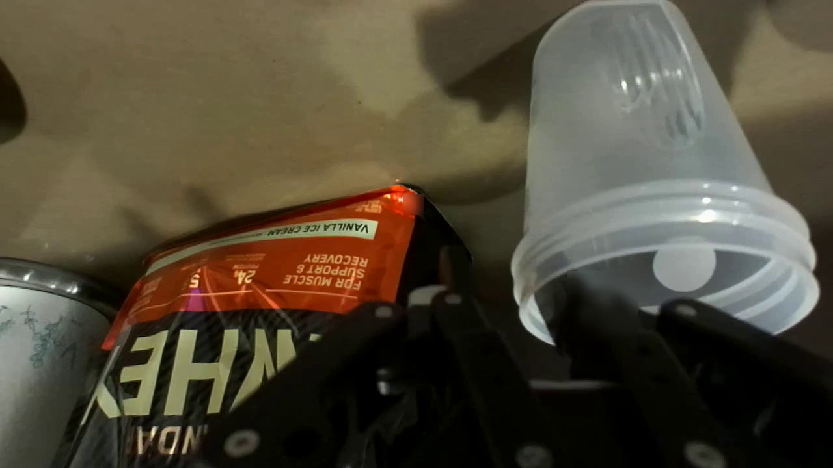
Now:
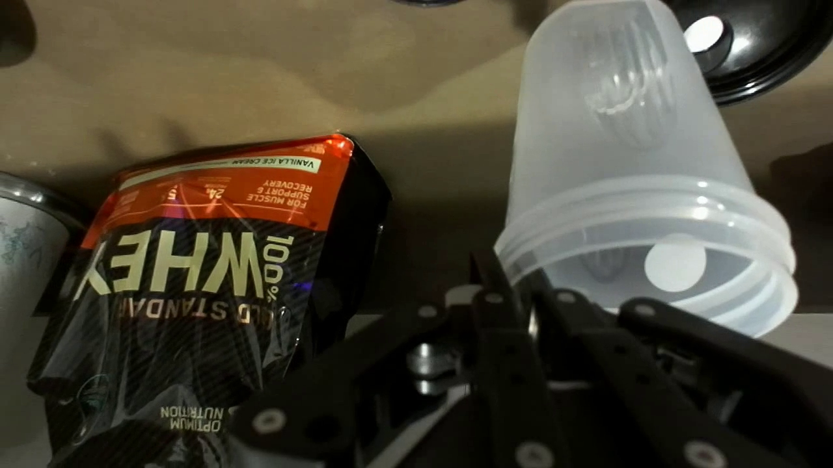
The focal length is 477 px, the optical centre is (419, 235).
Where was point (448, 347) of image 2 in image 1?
on the gripper
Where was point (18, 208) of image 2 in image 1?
[51, 301]
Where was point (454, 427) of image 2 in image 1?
on the gripper
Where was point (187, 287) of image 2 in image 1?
[211, 408]
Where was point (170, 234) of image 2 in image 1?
[191, 334]
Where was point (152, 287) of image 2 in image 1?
[167, 410]
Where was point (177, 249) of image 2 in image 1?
[199, 354]
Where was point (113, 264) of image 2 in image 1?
[123, 378]
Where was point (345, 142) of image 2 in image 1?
[408, 194]
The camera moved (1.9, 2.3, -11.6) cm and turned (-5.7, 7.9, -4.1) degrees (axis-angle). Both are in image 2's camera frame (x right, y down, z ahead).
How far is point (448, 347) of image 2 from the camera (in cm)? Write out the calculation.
Same point in image 1: it moves with the camera, so can't triangulate
Estimated depth ≈ 12.1 cm
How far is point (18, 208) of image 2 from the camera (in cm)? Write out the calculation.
Same point in image 1: (51, 301)
Lens distortion: small
Corrected for the turn = (51, 301) rotated by (5.7, -7.9, 4.1) degrees = (-67, 226)
Disparity in x = -67 − 18 = -85 px
Pixels from centre = -67 − 419 = -486 px
Depth = (focal length × move right − pixels from centre × move ahead) / disparity = (477 × 1.9 − (-486) × (-11.6)) / (-85) = (906.3 − 5637.6) / (-85) = -4731.3 / (-85) = 55.7 cm
